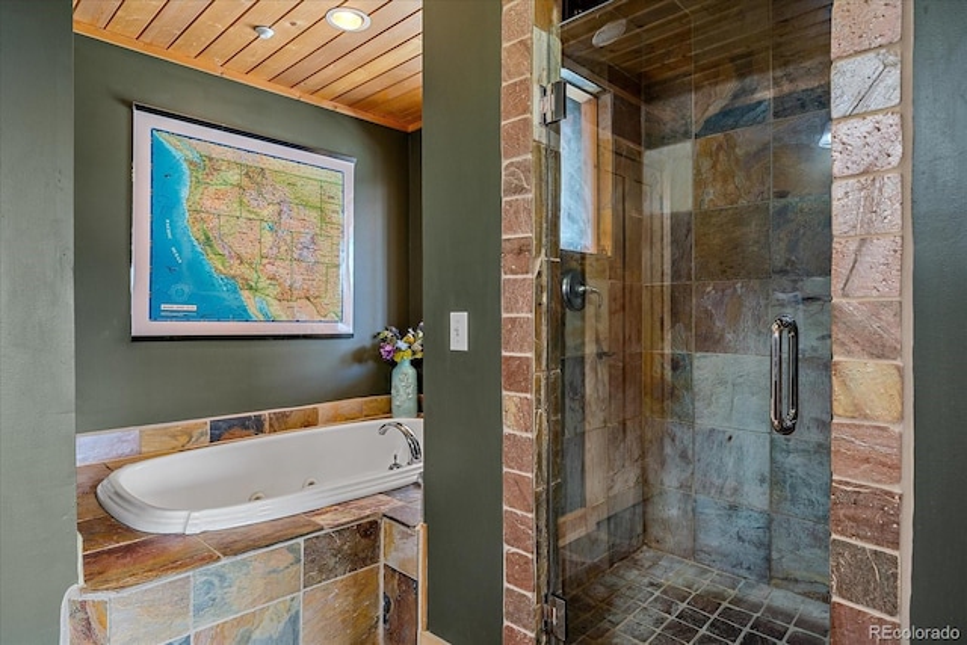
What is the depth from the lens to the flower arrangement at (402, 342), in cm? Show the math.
Opposite edges: (374, 337), (423, 337)
Physical span across the line of sight: about 30.5 cm
Span in the image = 423 - 374 = 49 px
Focal length: about 530 px
Depth = focal length * physical span / span in the image = 530 * 30.5 / 49 = 329.9 cm
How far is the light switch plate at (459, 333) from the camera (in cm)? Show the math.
Opposite edges: (459, 311), (459, 351)
Physical span across the line of sight: about 12.0 cm
Span in the image = 351 - 311 = 40 px
Depth = focal length * physical span / span in the image = 530 * 12.0 / 40 = 159.0 cm
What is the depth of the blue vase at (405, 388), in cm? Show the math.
Opposite edges: (404, 358), (404, 418)
Physical span across the line of sight: about 36.4 cm
Span in the image = 418 - 358 = 60 px
Depth = focal length * physical span / span in the image = 530 * 36.4 / 60 = 321.5 cm
